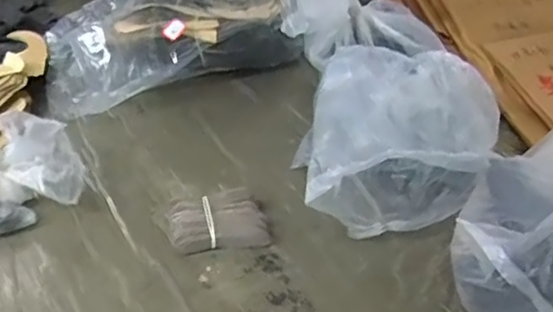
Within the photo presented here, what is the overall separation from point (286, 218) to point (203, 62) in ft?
0.851

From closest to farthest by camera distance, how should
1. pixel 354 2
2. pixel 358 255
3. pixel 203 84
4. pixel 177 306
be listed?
pixel 177 306 < pixel 358 255 < pixel 354 2 < pixel 203 84

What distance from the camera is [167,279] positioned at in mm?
535

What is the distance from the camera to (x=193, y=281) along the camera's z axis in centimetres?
53.6

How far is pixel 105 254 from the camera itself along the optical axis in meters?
0.557

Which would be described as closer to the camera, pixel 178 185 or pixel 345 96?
pixel 345 96

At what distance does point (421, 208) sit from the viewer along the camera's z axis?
24.02 inches

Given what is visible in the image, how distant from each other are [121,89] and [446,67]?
0.365 metres

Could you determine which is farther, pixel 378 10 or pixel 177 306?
pixel 378 10

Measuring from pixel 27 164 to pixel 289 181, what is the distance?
0.857ft

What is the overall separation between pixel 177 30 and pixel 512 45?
473 millimetres

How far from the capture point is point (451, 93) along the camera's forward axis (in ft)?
1.990

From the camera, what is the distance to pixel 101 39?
0.661m

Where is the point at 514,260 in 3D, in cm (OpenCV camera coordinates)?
(17.3, 7.6, 43.4)

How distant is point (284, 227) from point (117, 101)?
262mm

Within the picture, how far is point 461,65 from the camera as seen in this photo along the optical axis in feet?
2.052

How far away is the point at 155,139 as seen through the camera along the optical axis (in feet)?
2.271

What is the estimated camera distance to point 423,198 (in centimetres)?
61.7

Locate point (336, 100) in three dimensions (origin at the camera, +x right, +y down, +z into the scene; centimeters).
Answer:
(5.6, -5.2, 55.8)

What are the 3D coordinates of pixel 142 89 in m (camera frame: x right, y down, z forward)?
(-0.161, -0.080, 0.716)

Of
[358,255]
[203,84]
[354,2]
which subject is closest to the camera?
[358,255]

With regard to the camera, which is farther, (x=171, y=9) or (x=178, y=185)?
(x=171, y=9)

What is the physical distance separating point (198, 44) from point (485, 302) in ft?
1.455
